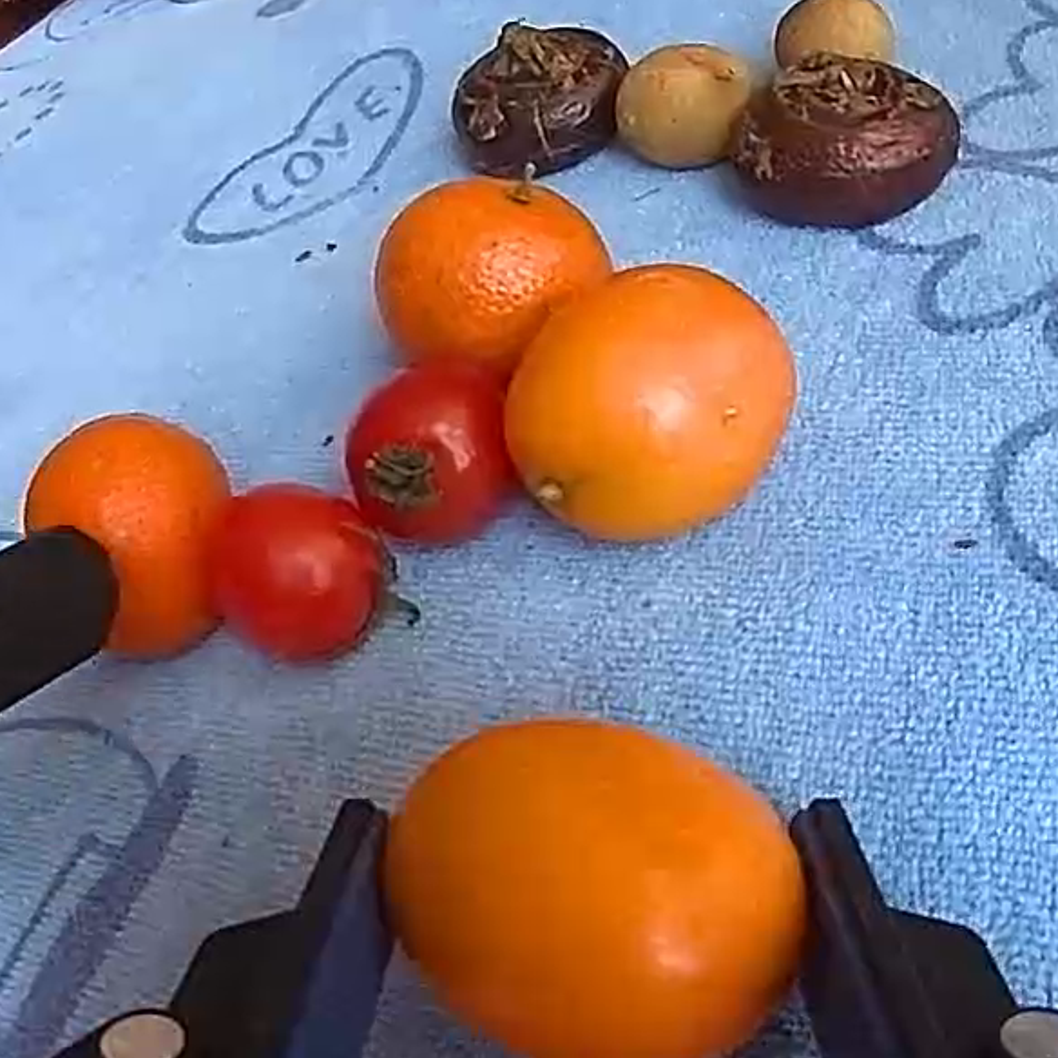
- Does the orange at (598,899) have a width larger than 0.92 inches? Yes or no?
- yes
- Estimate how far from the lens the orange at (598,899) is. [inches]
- about 3.8 inches
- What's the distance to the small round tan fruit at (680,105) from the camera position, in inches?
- about 8.1 inches
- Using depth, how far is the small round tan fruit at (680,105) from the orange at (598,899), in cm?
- about 16.3 centimetres
